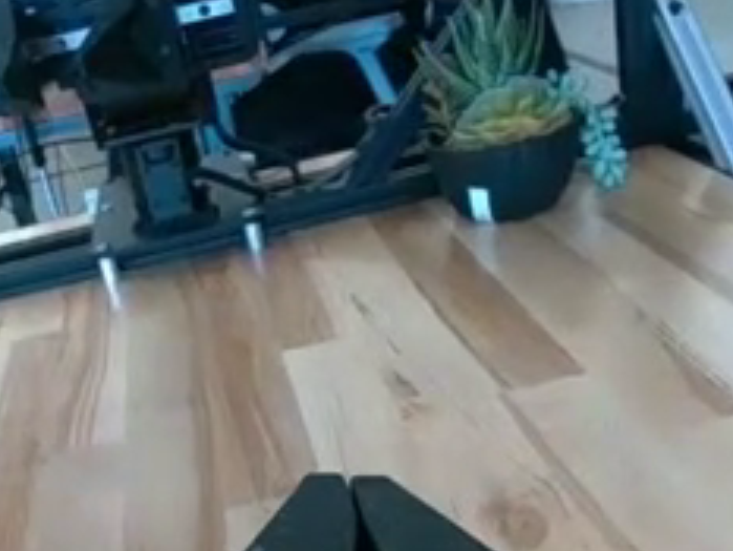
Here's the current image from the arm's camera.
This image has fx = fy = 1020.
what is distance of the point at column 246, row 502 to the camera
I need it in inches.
17.0 inches.
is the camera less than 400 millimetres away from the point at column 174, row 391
No.
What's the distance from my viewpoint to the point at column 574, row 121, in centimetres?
68.9 centimetres.
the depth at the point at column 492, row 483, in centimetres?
41.7 centimetres.
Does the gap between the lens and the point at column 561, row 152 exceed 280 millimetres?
Yes.
